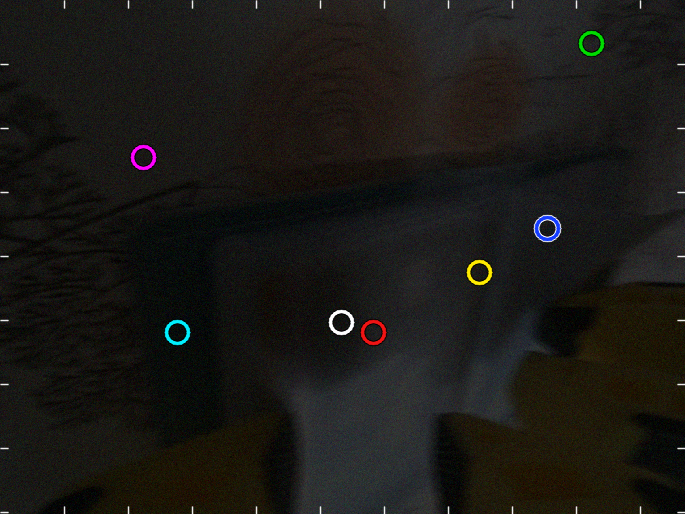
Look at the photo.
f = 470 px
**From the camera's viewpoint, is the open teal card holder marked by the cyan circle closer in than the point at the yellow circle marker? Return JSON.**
{"answer": true}

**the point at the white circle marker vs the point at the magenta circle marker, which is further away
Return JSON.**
{"answer": "point at the white circle marker"}

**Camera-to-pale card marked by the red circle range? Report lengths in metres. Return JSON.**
{"answer_m": 0.098}

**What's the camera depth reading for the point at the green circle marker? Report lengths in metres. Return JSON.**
{"answer_m": 0.126}

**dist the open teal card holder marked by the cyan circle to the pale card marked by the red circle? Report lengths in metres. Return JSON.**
{"answer_m": 0.039}

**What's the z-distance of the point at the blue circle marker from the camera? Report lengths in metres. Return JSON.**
{"answer_m": 0.124}

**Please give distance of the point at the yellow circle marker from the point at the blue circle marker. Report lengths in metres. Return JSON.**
{"answer_m": 0.025}

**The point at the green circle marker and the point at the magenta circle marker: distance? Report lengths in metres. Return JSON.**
{"answer_m": 0.120}

